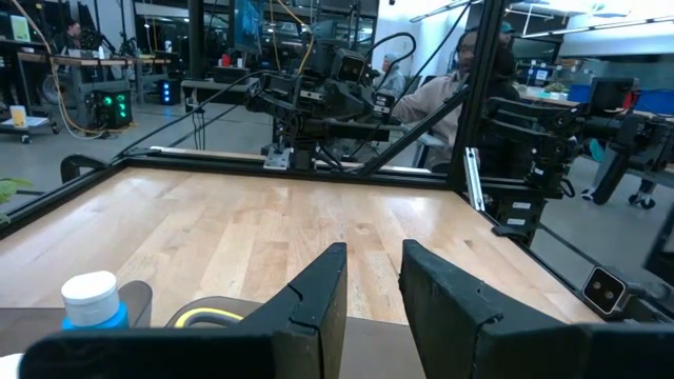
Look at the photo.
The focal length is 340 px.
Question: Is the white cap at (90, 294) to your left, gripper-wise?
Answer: yes

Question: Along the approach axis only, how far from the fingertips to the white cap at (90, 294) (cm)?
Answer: about 6.6 cm

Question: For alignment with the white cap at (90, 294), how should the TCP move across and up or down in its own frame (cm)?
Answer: 15.5 cm left / 6.6 cm down

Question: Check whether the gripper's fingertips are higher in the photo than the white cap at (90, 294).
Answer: yes

